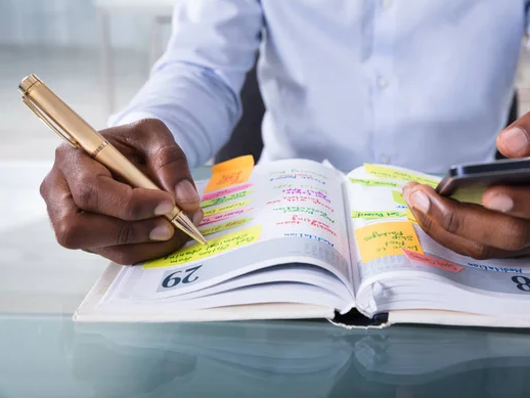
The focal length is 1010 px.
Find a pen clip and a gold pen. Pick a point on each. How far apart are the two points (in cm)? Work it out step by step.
Pen clip: pixel (48, 122), depth ≈ 58.8 cm
Gold pen: pixel (91, 143), depth ≈ 58.0 cm
Offset across the image ≈ 3.0 cm
Depth offset = 58.8 − 58.0 = 0.8 cm
Straight-line distance = √(offset across the image² + depth offset²) = √(3.0² + 0.8²) = 3.1 cm
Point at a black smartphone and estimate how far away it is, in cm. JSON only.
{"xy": [513, 172], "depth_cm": 49.6}
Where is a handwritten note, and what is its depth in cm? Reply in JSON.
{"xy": [207, 248], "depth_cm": 58.0}
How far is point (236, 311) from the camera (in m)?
0.535
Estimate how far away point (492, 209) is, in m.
0.525
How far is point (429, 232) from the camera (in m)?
0.579
